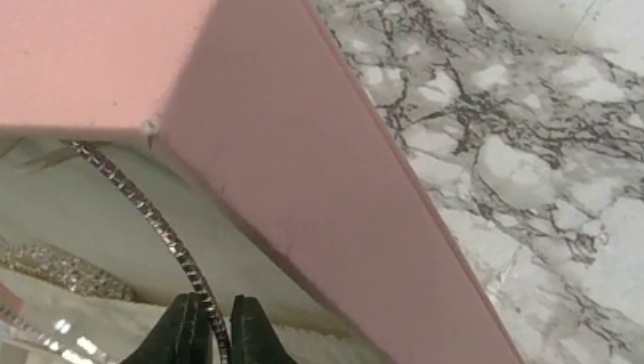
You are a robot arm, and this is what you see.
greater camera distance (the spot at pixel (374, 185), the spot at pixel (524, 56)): The spot at pixel (524, 56).
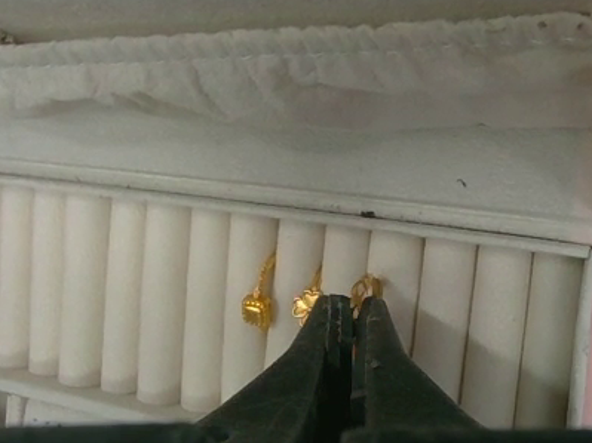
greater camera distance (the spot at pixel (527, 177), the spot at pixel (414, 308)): The spot at pixel (414, 308).
